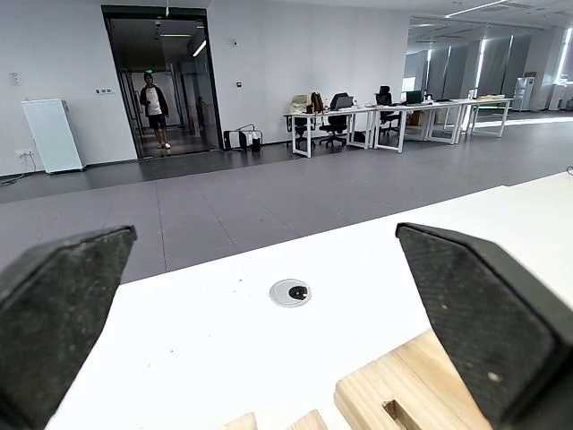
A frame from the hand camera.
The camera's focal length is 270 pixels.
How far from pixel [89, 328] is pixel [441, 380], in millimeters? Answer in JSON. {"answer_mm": 273}
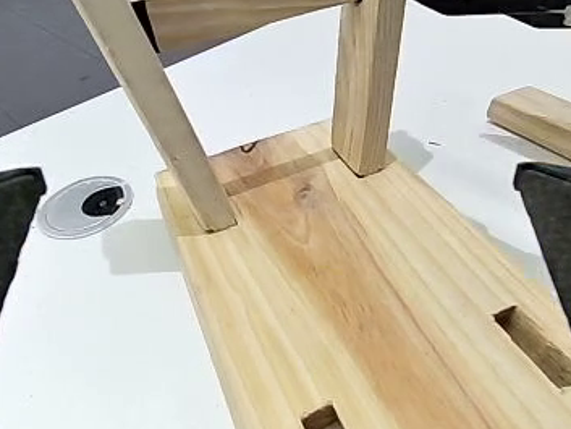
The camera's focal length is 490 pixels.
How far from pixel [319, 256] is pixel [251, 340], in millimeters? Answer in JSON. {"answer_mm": 57}
